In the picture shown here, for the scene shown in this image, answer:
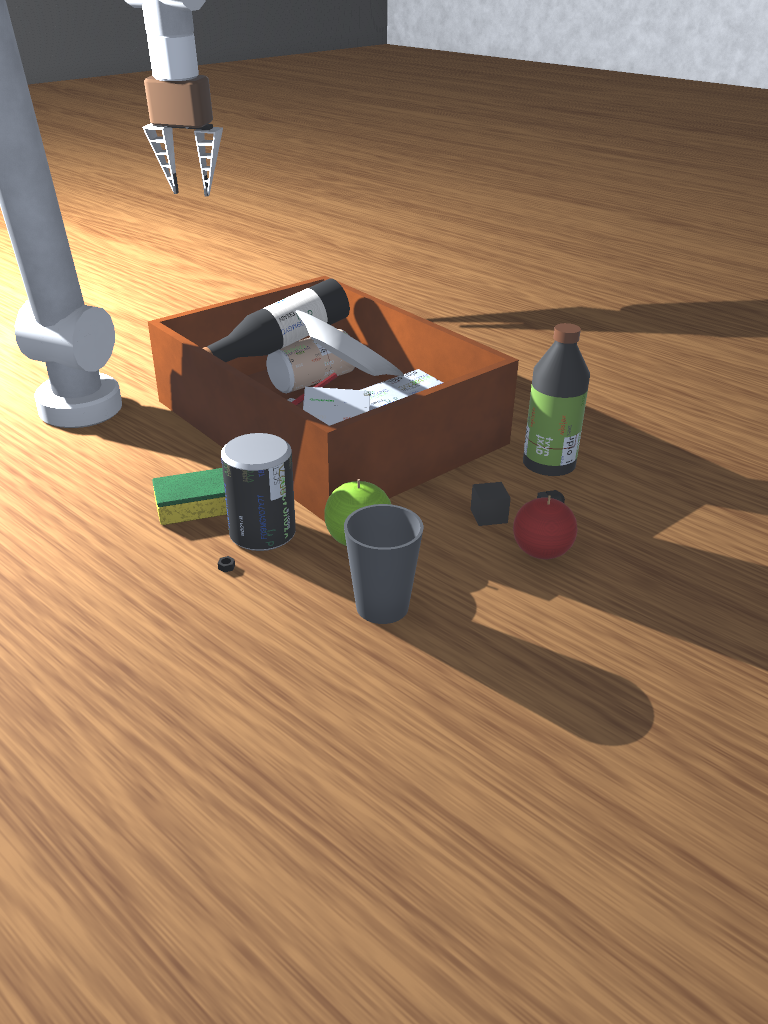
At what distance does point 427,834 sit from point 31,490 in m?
0.657

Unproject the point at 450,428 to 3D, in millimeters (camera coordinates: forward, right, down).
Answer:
(1066, 81, -102)

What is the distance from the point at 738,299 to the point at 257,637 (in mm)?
1218

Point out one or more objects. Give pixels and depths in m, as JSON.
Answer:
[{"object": "can", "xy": [303, 365], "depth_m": 1.240}]

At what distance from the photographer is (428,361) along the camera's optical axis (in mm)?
1213

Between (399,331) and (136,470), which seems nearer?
(136,470)

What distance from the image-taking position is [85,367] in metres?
1.143

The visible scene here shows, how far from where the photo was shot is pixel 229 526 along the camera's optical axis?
0.959 meters

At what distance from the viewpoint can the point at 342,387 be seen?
1.289m

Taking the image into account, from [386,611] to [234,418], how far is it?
1.216ft

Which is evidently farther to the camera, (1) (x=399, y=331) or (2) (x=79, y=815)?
(1) (x=399, y=331)

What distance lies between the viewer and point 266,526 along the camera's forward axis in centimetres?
93.6

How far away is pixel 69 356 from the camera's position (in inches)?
44.25

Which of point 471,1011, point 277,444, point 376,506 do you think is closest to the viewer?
point 471,1011

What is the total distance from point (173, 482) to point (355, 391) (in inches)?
9.67

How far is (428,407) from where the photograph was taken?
1.022 metres

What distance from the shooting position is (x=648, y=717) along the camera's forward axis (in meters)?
0.763

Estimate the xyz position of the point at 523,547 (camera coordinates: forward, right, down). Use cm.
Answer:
(93.5, 14.9, 3.8)
